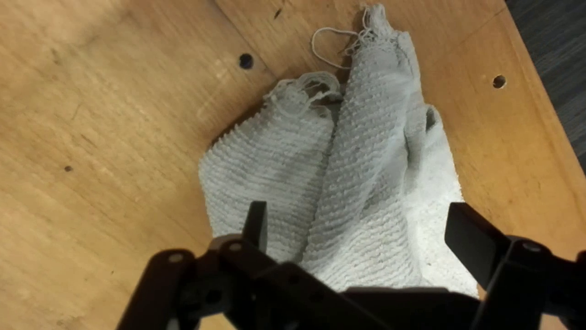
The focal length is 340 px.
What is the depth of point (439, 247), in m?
0.254
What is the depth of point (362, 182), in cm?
19.7
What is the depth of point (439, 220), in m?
0.247
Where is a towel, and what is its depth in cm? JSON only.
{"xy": [349, 168], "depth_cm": 19.5}
